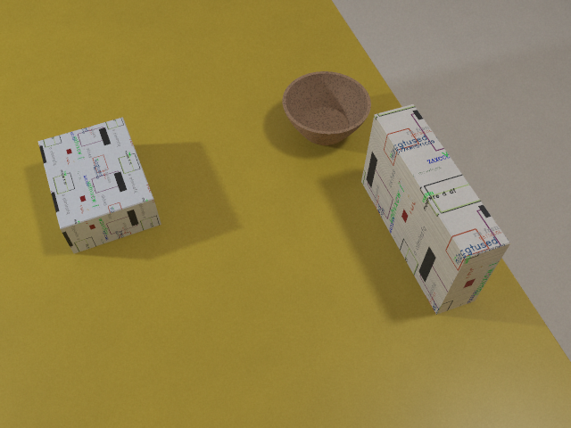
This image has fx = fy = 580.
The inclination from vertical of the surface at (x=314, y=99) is 31°.
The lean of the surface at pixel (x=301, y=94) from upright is 27°.
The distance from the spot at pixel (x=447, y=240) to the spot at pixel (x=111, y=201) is 27.7 centimetres.
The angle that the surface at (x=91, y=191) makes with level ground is 0°.
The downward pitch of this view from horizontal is 55°.
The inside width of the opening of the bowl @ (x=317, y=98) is 8.1 centimetres.
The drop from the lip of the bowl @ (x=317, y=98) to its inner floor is 3.2 centimetres.
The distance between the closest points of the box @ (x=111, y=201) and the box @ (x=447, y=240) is 19.3 centimetres.
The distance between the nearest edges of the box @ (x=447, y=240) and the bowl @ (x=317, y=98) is 3.5 centimetres.
